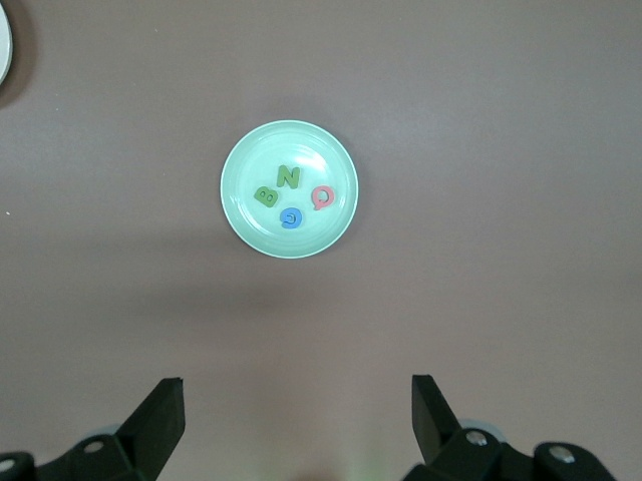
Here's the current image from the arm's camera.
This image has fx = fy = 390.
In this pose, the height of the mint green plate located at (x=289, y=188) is 0.021 m.
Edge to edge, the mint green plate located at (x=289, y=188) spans 0.196 m.
